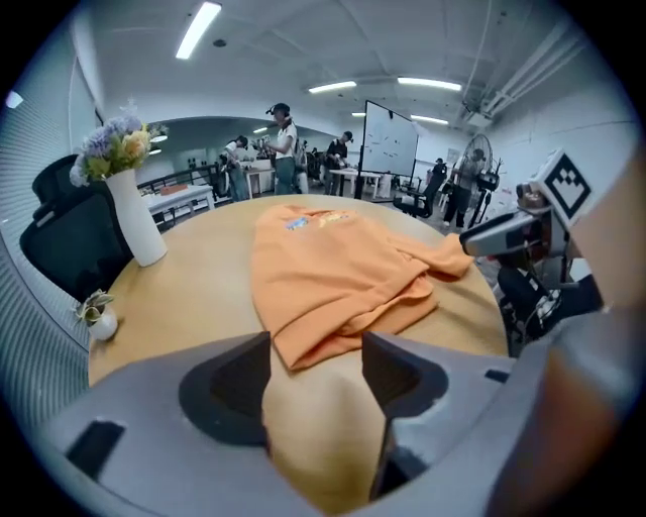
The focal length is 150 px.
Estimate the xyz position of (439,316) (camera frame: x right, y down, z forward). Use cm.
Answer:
(17.5, 8.6, 18.1)

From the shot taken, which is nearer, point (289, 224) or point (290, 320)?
point (290, 320)

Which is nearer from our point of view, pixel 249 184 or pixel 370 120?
pixel 370 120

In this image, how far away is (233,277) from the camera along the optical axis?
0.249 metres

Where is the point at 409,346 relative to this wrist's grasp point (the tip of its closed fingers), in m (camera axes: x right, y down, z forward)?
(0.042, -0.004, -0.039)

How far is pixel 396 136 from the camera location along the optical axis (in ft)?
5.272

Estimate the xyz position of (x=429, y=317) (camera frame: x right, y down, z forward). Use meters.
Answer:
(0.156, 0.085, 0.182)

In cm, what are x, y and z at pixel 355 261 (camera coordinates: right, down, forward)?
(6.0, 0.5, 25.3)

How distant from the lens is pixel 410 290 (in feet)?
0.648

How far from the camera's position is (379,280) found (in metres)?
0.217

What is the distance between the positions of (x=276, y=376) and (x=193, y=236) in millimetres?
459

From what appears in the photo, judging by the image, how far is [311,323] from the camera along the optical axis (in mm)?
153

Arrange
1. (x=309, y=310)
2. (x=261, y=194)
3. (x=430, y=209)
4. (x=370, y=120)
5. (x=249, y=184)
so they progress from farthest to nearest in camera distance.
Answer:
(x=261, y=194), (x=249, y=184), (x=430, y=209), (x=370, y=120), (x=309, y=310)

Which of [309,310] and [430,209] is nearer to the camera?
[309,310]

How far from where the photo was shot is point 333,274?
0.751 ft

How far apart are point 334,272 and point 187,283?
270 mm

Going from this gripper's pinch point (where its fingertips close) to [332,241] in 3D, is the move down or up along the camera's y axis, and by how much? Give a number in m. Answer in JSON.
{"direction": "up", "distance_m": 0.085}

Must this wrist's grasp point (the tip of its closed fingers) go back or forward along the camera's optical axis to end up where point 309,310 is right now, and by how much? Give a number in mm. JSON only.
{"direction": "forward", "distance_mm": 57}

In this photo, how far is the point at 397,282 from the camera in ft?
0.670

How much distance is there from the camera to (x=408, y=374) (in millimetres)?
57

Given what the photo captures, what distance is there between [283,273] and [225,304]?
0.099m

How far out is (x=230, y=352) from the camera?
0.061 m

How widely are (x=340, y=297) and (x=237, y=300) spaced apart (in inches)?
5.97

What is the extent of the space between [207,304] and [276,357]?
0.141m

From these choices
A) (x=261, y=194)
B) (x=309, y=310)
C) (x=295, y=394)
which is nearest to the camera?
(x=295, y=394)

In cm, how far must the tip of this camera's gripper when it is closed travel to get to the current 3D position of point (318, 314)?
5.5

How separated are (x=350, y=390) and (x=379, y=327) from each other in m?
0.076
